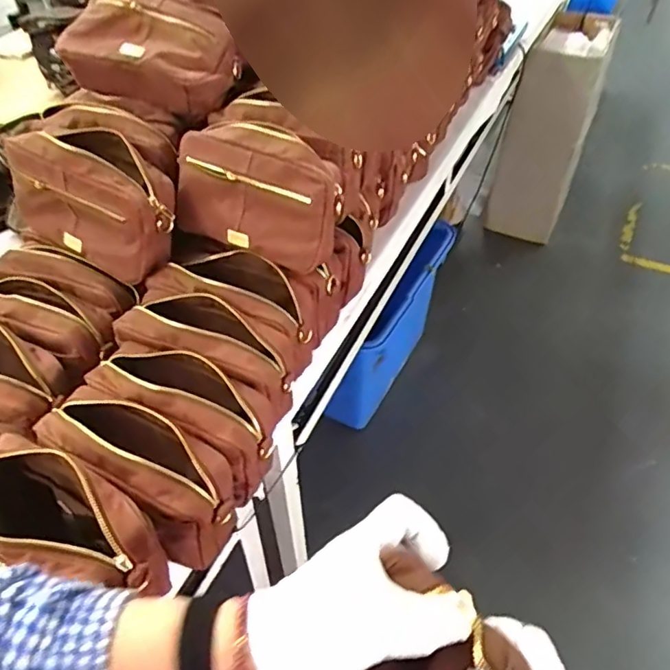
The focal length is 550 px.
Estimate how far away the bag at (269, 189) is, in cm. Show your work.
Edges: (176, 199), (341, 199)
Physical size ≈ 18.4 cm
Size in the image = 341 - 176 = 165 px
Depth = focal length · physical size / size in the image = 550 · 18.4 / 165 = 61.3 cm
